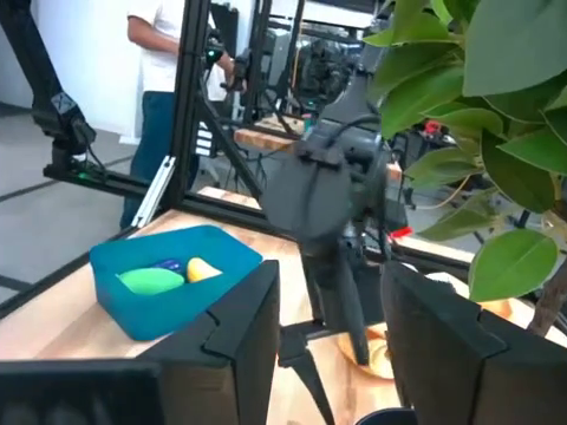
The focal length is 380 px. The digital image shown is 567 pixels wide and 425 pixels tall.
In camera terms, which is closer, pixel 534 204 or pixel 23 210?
pixel 534 204

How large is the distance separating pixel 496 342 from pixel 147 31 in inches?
70.34

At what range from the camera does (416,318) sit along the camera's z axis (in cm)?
8.6

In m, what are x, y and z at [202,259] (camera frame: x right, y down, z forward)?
(-0.123, 0.071, 0.597)

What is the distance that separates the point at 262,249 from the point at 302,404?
0.341m

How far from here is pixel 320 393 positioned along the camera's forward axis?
354 mm

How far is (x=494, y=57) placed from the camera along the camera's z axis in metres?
0.085

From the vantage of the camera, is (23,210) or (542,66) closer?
(542,66)

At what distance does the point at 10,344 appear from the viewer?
1.299 feet

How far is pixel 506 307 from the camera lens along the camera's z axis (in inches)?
19.92

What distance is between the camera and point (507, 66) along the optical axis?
83 mm

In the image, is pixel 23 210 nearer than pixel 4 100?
Yes

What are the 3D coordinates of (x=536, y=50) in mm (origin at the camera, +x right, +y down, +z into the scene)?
(54, -35, 79)

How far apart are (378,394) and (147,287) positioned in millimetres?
287

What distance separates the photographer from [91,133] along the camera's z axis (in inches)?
32.34

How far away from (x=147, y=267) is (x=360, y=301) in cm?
34.3

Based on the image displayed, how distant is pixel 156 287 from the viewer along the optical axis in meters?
0.453

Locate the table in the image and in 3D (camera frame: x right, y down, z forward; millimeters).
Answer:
(60, 313), at (-254, 115, 451)
